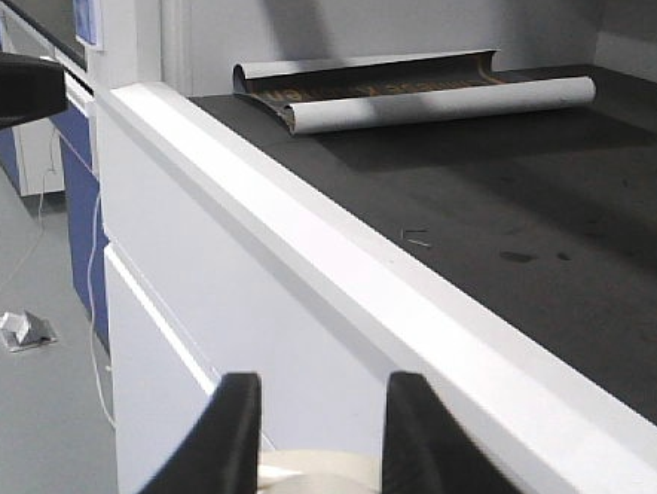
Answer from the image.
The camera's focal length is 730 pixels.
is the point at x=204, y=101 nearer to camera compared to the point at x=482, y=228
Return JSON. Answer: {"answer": false}
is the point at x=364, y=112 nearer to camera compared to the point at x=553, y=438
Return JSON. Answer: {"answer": false}
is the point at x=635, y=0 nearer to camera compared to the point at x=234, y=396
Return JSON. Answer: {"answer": false}
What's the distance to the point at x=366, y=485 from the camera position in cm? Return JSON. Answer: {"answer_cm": 10.3}
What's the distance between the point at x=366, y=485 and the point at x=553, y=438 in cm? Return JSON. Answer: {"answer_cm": 23.8}
